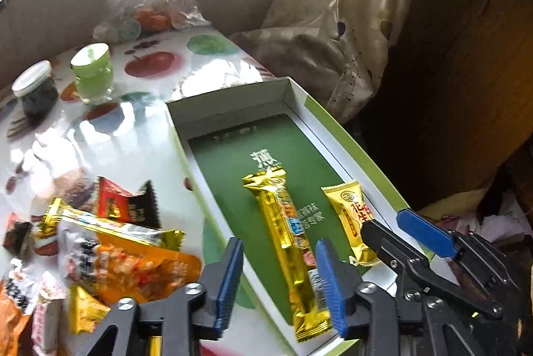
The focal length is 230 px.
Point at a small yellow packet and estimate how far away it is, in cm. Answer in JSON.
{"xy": [345, 197], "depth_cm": 19.5}
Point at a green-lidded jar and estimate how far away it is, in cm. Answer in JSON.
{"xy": [92, 81], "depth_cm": 18.8}
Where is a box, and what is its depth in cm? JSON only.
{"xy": [232, 132], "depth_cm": 22.8}
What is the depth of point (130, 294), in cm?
11.7
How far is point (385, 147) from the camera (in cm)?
84.6
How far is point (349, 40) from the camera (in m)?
0.454
